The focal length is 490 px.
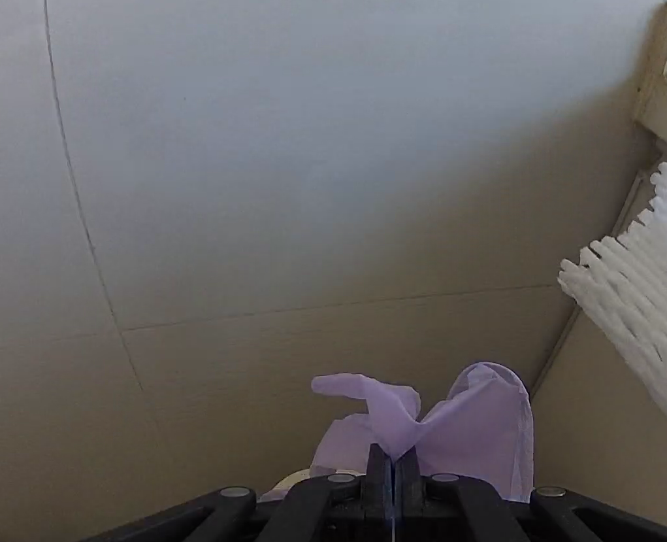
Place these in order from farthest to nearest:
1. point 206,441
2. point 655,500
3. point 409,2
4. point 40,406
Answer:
1. point 206,441
2. point 40,406
3. point 655,500
4. point 409,2

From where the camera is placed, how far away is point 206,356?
31.5 cm

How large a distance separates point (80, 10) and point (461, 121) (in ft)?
0.66

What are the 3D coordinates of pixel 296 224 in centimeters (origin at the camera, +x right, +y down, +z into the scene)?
(-2.1, -2.6, 26.8)

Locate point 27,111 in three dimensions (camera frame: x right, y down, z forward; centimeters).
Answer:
(-14.9, -8.2, 18.9)

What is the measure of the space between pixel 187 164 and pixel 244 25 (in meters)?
0.07

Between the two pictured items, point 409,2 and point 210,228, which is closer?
point 409,2

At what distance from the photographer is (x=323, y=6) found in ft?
0.64

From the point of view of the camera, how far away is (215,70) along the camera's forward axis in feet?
0.67

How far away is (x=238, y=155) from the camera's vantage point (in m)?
0.23

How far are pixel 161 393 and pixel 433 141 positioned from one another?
0.821 ft

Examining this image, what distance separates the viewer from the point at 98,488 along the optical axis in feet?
1.27

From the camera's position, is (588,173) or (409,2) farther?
(588,173)

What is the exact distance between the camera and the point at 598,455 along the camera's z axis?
1.045ft

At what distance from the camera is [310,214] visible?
0.27m

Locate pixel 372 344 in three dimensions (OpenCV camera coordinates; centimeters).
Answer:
(2.8, 5.3, 34.3)

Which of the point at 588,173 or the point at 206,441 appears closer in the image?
the point at 588,173

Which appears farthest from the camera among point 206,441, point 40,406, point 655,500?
point 206,441

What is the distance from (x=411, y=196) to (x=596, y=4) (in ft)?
0.52

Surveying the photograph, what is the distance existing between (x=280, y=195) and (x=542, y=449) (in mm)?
336

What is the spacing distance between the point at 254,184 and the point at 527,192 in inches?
6.55

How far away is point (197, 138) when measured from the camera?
22.4cm

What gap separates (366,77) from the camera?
222 millimetres
